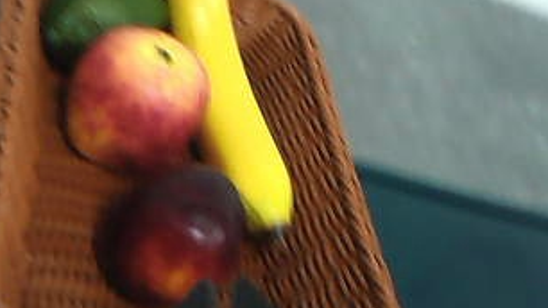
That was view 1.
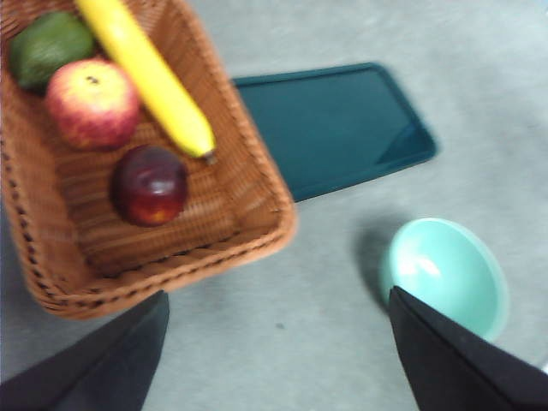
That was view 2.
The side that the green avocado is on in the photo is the left.
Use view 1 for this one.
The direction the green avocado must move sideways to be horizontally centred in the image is right.
